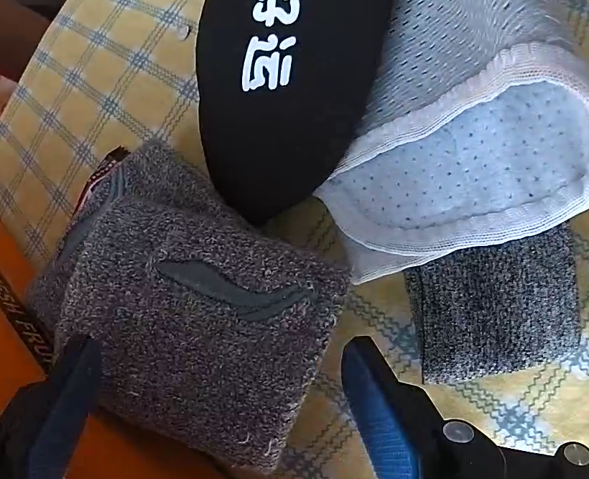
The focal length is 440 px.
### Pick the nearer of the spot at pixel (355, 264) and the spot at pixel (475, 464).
spot at pixel (475, 464)

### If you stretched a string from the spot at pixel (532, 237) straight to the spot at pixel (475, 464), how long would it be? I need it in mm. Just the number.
67

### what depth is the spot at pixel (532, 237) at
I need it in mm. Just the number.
113

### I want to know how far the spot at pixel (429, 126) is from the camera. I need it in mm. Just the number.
112

